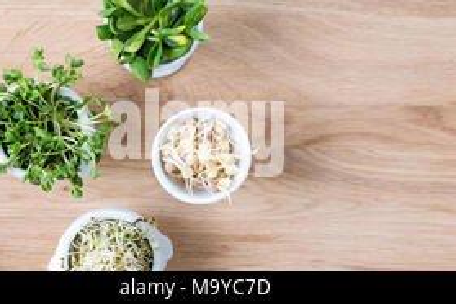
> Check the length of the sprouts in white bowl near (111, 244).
about 9.6 cm
